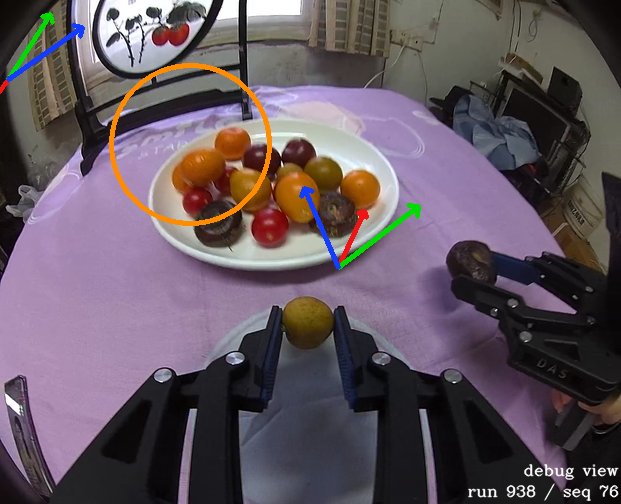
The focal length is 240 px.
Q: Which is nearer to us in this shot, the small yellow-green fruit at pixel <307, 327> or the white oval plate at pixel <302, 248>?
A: The small yellow-green fruit is closer.
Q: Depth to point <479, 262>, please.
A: It's 137mm away.
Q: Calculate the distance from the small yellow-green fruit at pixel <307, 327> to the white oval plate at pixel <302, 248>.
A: Looks like 96mm.
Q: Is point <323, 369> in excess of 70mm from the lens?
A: yes
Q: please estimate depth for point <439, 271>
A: Estimated at 200mm.
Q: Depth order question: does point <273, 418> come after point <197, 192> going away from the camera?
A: no
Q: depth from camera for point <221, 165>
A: 193mm or so.
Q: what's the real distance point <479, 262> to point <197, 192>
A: Around 239mm, point to point.
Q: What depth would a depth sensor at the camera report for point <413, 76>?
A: I'd estimate 879mm.
